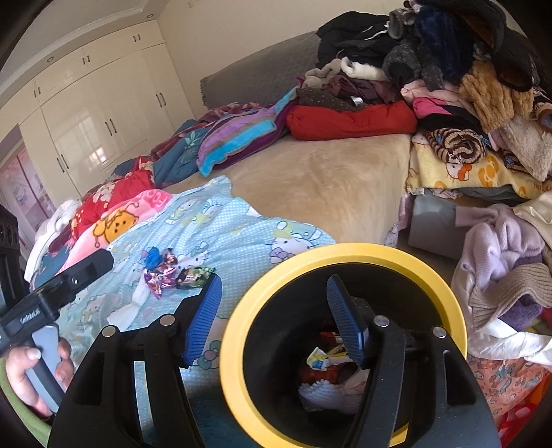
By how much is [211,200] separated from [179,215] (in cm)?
11.6

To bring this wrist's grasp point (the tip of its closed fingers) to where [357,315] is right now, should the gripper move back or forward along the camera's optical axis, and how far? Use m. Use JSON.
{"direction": "back", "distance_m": 0.052}

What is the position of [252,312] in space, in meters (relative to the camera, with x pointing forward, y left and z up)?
(0.239, 0.026, -0.103)

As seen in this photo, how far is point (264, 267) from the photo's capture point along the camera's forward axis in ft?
1.07

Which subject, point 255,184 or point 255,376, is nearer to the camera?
point 255,376

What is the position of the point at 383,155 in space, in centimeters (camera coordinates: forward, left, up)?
(54.5, -32.3, 21.1)

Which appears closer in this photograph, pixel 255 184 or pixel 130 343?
pixel 130 343

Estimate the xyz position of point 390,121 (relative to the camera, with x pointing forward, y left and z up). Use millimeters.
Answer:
(584, -398, 362)

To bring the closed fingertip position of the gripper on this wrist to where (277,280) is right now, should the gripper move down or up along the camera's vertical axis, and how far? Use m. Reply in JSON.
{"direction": "down", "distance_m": 0.032}

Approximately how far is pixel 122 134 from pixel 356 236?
9.568ft

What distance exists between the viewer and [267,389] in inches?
9.19

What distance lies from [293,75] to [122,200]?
4.423 ft

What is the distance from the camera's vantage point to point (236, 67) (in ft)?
4.90

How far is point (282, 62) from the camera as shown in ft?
3.99

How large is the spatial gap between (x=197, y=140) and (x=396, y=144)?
2.898 feet

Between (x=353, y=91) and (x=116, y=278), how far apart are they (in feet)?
3.35

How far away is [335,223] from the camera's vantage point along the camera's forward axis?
402 millimetres

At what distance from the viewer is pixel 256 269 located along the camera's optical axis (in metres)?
0.33

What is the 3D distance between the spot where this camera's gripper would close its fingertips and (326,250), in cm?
16.0

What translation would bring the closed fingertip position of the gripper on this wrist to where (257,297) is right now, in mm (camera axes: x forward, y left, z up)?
(120, 22, -51)

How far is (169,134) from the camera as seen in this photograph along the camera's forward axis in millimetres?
2521

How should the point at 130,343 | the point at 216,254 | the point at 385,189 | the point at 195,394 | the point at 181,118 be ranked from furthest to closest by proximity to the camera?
the point at 181,118 → the point at 385,189 → the point at 216,254 → the point at 195,394 → the point at 130,343

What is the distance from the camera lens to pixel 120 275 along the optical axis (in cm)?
42.7

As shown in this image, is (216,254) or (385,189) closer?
(216,254)

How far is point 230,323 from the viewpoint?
0.731 ft

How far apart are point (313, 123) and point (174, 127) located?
103.35 inches

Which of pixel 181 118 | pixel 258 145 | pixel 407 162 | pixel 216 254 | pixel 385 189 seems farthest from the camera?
pixel 181 118
